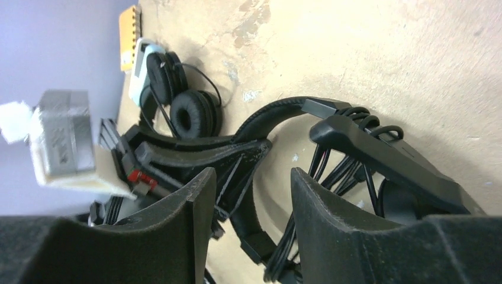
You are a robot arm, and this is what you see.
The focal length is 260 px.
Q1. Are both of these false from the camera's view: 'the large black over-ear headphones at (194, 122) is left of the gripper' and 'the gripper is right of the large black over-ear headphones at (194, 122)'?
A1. No

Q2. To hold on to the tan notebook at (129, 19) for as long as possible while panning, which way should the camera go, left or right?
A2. Left

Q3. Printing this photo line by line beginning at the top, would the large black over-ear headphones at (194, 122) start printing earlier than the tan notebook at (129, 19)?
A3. No

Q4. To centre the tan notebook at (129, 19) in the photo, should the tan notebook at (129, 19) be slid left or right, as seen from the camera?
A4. Right

